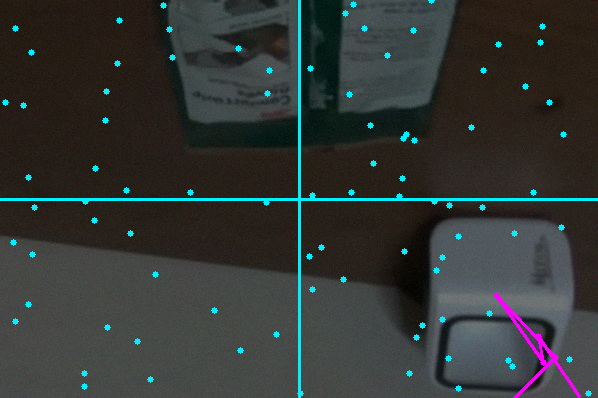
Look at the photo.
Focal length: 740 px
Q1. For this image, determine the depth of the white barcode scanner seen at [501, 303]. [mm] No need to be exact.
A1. 473 mm, roughly.

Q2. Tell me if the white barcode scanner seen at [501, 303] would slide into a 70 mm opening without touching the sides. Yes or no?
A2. no

